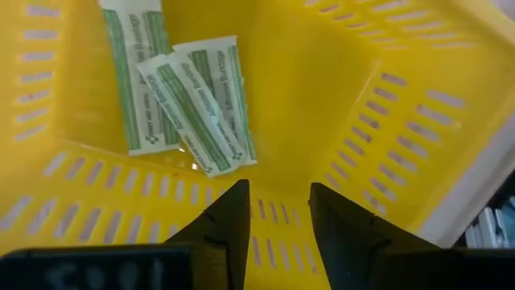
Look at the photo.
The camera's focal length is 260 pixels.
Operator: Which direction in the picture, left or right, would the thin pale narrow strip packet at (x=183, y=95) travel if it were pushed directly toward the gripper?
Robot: Right.
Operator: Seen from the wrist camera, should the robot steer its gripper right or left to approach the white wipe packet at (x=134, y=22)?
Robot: Left.
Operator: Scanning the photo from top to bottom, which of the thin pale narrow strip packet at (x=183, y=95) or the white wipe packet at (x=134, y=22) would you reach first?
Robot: The white wipe packet.
